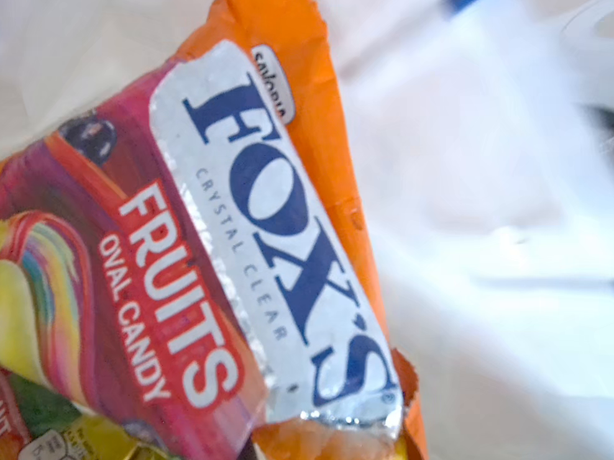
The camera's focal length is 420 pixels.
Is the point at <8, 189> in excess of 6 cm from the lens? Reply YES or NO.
YES

